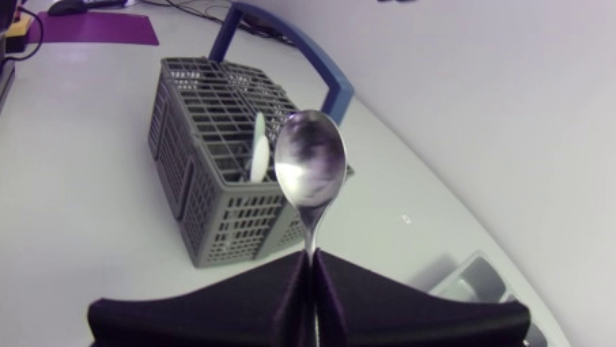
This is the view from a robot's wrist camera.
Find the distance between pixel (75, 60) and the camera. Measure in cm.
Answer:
43.5 cm
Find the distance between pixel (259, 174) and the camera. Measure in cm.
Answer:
22.6 cm
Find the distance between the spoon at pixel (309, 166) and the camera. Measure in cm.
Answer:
11.1 cm
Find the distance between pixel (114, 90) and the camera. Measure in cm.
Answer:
42.9 cm
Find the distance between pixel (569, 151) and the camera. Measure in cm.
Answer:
49.0 cm
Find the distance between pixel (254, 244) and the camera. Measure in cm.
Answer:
29.3 cm
